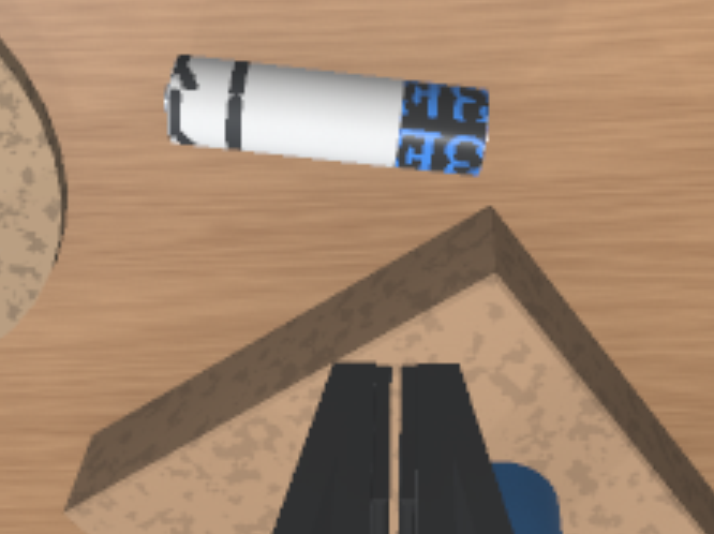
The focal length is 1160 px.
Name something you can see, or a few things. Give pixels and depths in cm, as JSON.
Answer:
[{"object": "box", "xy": [538, 413], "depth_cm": 20.0}, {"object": "battery", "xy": [326, 114], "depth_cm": 18.0}]

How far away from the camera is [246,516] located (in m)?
0.217

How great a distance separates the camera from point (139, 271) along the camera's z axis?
0.215m

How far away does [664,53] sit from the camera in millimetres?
185

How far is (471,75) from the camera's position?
0.620 ft

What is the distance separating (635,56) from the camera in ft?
0.608

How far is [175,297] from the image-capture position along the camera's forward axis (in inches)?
8.59

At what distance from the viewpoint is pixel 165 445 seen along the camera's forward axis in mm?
214
